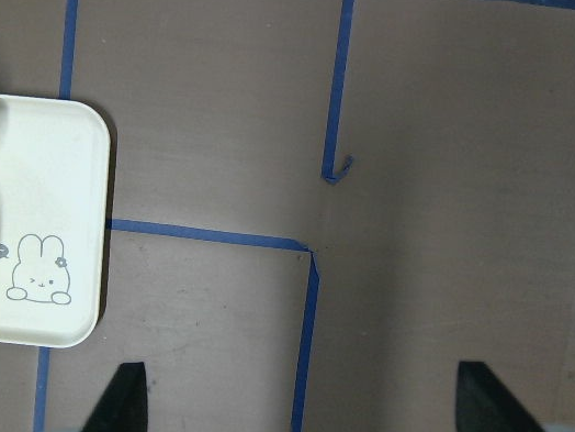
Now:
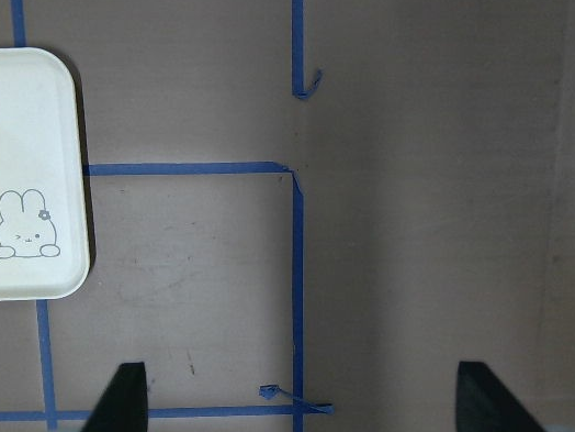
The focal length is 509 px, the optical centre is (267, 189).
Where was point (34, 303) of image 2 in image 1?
[37, 350]
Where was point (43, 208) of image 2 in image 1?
[61, 255]
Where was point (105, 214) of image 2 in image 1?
[121, 270]
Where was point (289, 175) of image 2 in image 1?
[308, 254]
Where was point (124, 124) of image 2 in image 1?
[152, 184]
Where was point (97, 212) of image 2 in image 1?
[113, 267]
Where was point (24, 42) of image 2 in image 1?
[68, 94]
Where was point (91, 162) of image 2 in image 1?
[115, 216]
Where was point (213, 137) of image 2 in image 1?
[237, 208]
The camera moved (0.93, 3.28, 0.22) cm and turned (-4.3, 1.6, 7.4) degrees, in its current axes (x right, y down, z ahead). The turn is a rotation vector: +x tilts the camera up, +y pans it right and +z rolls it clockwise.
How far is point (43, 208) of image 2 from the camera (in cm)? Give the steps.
In image 1: (61, 255)
Lens distortion: small
With the camera's turn undone = (61, 255) rotated by (4.3, -1.6, -7.4) degrees = (54, 244)
Disparity in y = 244 - 208 = 36 px
Pixels from centre = 244 - 189 = 55 px
Depth = (focal length · move down - pixels from centre · move ahead) / disparity = (509 · 3.28 - 55 · 0.22) / 36 = (1669.52 - 12.1) / 36 = 1657.42 / 36 = 46.0 cm
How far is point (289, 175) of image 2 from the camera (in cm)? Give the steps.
In image 1: (308, 254)
Lens distortion: small
With the camera's turn undone = (308, 254) rotated by (4.3, -1.6, -7.4) degrees = (299, 211)
Disparity in y = 211 - 175 = 36 px
Pixels from centre = 211 - 189 = 22 px
Depth = (focal length · move down - pixels from centre · move ahead) / disparity = (509 · 3.28 - 22 · 0.22) / 36 = (1669.52 - 4.84) / 36 = 1664.68 / 36 = 46.2 cm
